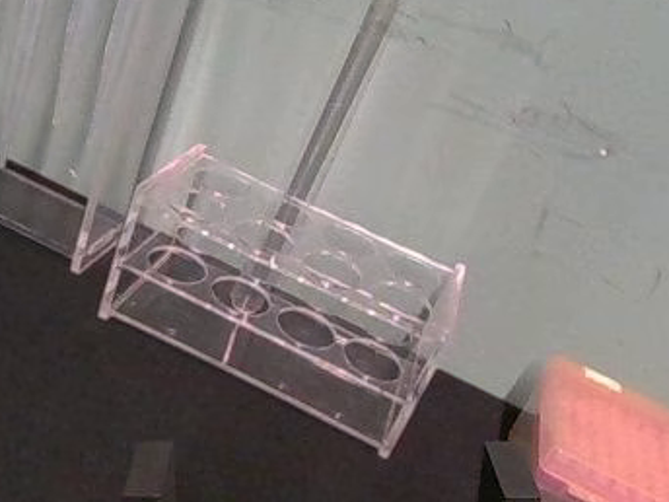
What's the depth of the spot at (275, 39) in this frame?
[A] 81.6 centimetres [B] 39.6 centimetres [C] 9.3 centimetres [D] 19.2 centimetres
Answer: [B] 39.6 centimetres
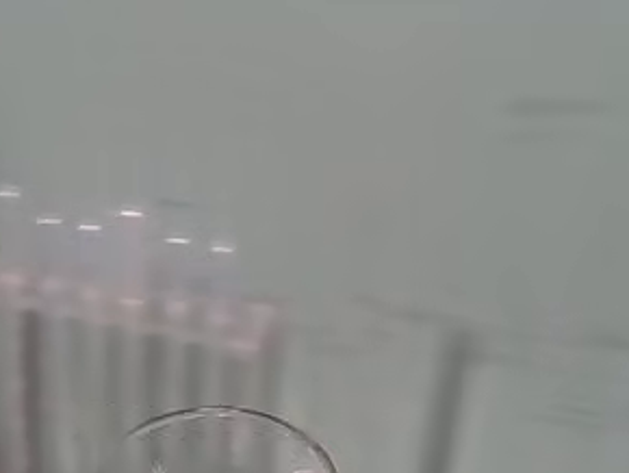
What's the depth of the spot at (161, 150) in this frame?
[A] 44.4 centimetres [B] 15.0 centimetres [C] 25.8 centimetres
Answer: [A] 44.4 centimetres
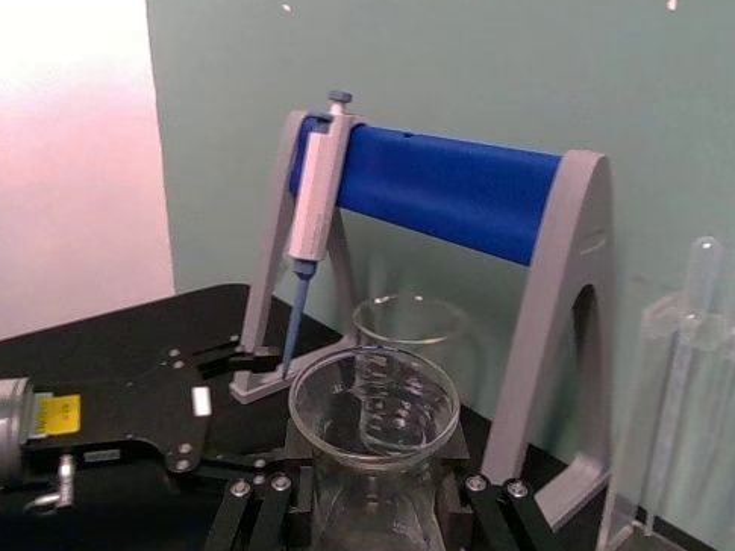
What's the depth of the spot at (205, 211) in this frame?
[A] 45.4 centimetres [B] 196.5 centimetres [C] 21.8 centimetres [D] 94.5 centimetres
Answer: [D] 94.5 centimetres
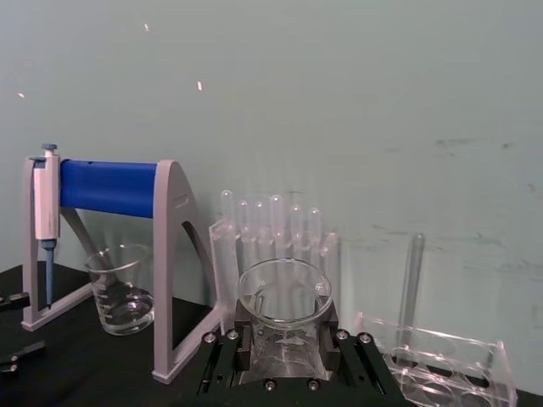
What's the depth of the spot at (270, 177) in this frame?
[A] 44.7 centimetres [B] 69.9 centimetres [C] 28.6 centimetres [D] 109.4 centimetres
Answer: [A] 44.7 centimetres
